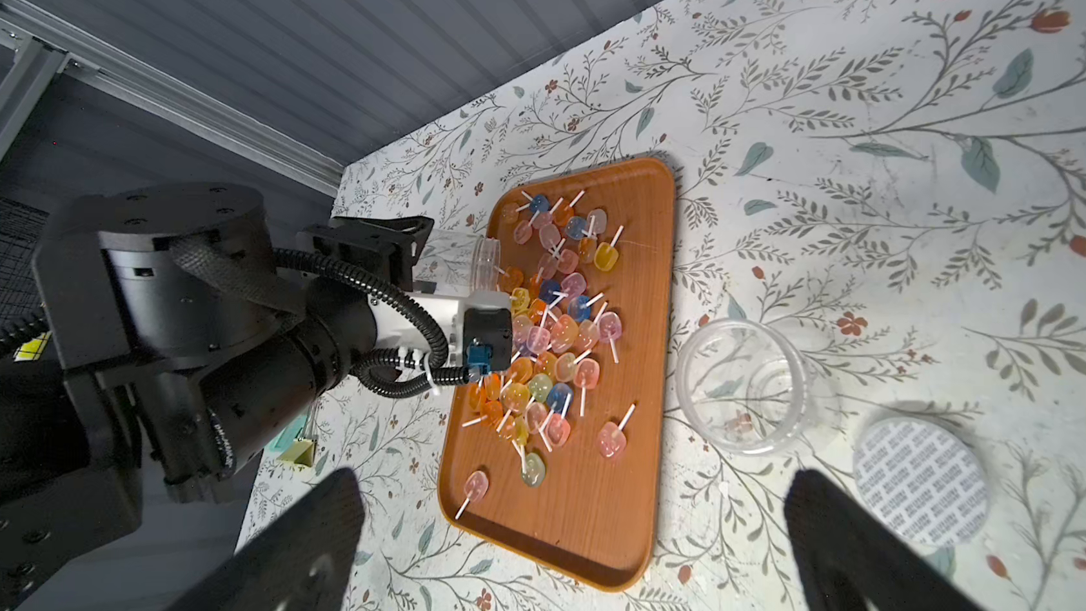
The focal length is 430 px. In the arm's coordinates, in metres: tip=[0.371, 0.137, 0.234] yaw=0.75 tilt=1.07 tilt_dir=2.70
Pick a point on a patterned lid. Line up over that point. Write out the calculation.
Patterned lid: at (919, 477)
Spot straight below the gripper: (790, 496)
Gap right in the picture ~ 0.063 m
Gap up in the picture ~ 0.008 m
Picture right, in the arm's axes = (cos(yaw), sin(yaw)) = (cos(0.75), sin(0.75)) = (0.732, 0.682)
Picture up, in the arm's axes = (-sin(yaw), cos(yaw)) = (-0.682, 0.732)
Move = gap right * picture right + gap up * picture up = 0.063 * (0.732, 0.682) + 0.008 * (-0.682, 0.732) = (0.041, 0.049) m
New position = tip + move = (0.371, 0.137) + (0.041, 0.049) = (0.412, 0.186) m
Distance to move = sqrt(0.041**2 + 0.049**2) = 0.064 m
Lined up already (within 0.02 m)? 0.064 >= 0.02, so no
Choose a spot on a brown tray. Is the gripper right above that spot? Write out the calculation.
Brown tray: at (580, 523)
Spot straight below the gripper: (790, 496)
Gap right in the picture ~ -0.149 m
Gap up in the picture ~ -0.018 m
Picture right, in the arm's axes = (cos(yaw), sin(yaw)) = (cos(0.75), sin(0.75)) = (0.732, 0.682)
Picture up, in the arm's axes = (-sin(yaw), cos(yaw)) = (-0.682, 0.732)
Move = gap right * picture right + gap up * picture up = -0.149 * (0.732, 0.682) + (-0.018) * (-0.682, 0.732) = (-0.097, -0.115) m
New position = tip + move = (0.371, 0.137) + (-0.097, -0.115) = (0.274, 0.022) m
Distance to move = sqrt((-0.097)**2 + (-0.115)**2) = 0.150 m
Lined up (within 0.02 m)? 0.150 >= 0.02, so no
